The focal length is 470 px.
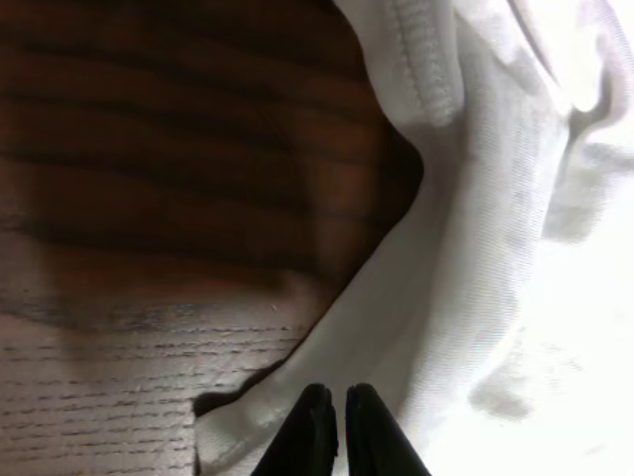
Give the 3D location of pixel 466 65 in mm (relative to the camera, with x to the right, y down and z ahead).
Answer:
(32, -37, 99)

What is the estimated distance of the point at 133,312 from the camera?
110 millimetres

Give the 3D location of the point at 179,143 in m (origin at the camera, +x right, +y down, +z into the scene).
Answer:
(-0.030, -0.021, 0.104)

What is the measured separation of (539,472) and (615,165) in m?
0.11

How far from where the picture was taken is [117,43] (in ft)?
0.32

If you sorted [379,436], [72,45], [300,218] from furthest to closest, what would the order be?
1. [300,218]
2. [72,45]
3. [379,436]

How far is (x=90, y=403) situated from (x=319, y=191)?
73mm

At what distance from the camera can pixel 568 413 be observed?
0.15 metres

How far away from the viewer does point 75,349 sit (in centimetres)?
10.8

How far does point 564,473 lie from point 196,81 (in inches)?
6.78

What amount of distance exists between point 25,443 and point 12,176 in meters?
0.06

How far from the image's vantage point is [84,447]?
0.11m

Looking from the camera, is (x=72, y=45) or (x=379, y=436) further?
(x=72, y=45)

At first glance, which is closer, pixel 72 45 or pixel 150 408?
pixel 72 45

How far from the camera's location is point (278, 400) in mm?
120

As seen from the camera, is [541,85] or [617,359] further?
[617,359]

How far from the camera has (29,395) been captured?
108 mm

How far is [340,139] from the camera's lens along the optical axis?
4.45 inches

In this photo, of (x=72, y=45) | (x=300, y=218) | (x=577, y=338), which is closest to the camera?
(x=72, y=45)

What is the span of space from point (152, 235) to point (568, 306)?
0.12 metres

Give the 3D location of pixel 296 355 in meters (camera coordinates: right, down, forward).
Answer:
(-0.005, 0.030, 0.122)

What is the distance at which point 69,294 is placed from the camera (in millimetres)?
105
